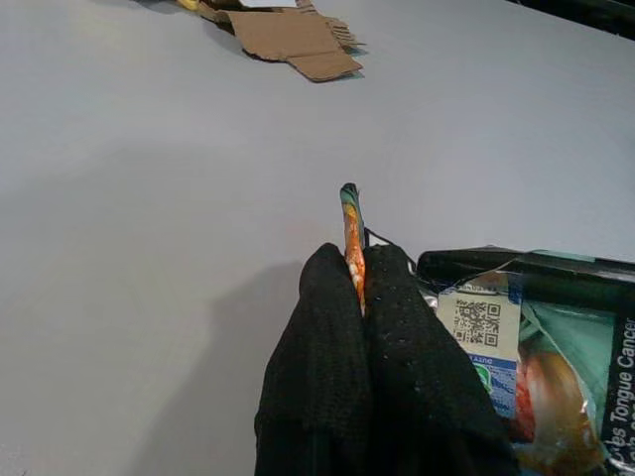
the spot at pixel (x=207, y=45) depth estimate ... 24.1 cm.
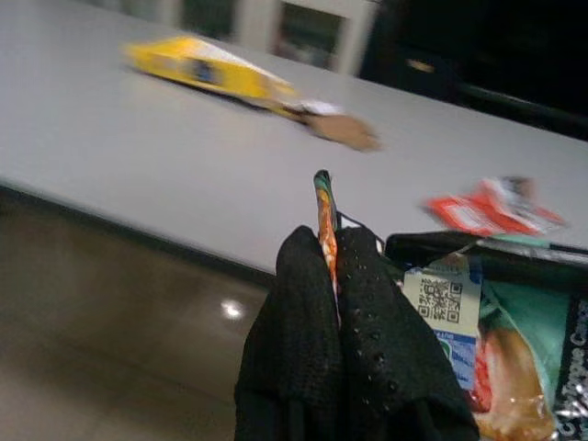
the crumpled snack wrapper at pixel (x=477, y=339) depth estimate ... 10.2 cm.
